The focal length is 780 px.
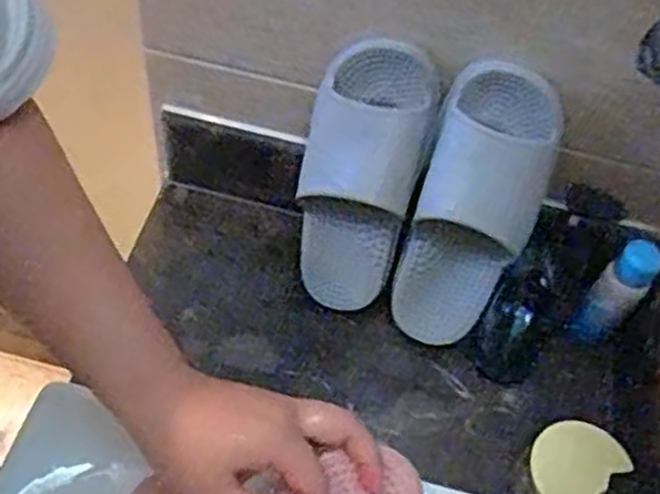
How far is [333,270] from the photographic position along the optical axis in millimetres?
768

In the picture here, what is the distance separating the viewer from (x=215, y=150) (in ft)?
2.622

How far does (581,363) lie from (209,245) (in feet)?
1.283

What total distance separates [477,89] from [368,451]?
1.086ft

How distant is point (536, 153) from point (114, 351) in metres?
0.397

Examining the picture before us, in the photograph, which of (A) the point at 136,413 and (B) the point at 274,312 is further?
(B) the point at 274,312

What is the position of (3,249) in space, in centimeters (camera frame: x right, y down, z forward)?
(-17.5, 0.1, 41.8)

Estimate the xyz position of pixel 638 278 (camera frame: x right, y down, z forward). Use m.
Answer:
(0.281, 0.029, 0.721)

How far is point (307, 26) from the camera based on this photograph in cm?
66.9

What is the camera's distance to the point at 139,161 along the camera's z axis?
0.807 m

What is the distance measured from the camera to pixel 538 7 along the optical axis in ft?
2.015

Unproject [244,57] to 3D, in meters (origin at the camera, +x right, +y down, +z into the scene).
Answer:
(-0.078, -0.174, 0.713)

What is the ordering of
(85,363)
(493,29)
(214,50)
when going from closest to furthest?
(85,363) < (493,29) < (214,50)

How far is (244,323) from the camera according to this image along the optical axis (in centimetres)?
81.2

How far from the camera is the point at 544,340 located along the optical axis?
750mm

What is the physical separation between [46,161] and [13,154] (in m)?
0.018

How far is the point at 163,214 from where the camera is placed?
0.839 m

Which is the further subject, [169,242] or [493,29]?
[169,242]

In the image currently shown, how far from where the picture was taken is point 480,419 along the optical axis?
74.4 cm

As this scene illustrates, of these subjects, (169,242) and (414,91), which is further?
(169,242)

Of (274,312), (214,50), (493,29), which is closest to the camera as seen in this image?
(493,29)

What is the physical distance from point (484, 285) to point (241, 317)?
0.841 feet

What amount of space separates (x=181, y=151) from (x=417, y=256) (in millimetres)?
276
